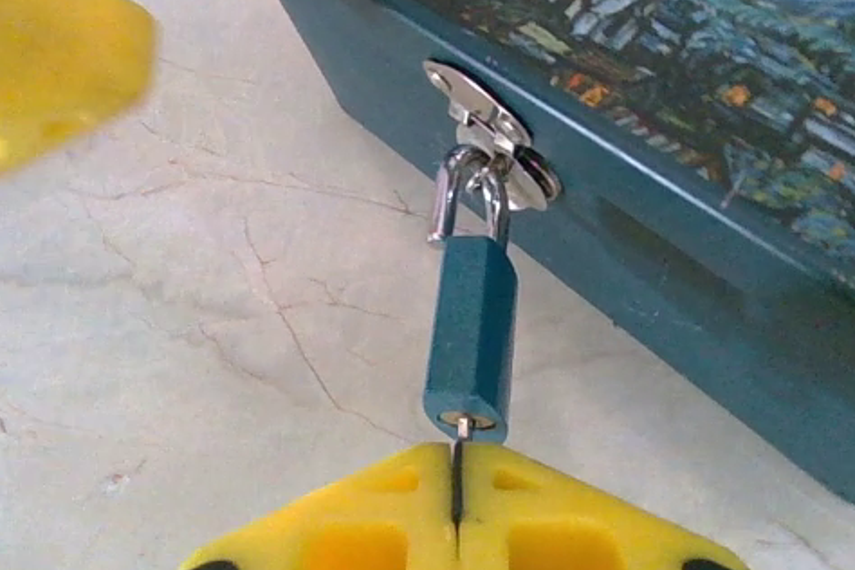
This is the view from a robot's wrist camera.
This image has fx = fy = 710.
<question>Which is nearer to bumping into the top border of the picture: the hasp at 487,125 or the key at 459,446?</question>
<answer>The hasp.</answer>
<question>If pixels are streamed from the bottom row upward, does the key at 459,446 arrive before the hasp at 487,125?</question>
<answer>Yes.</answer>
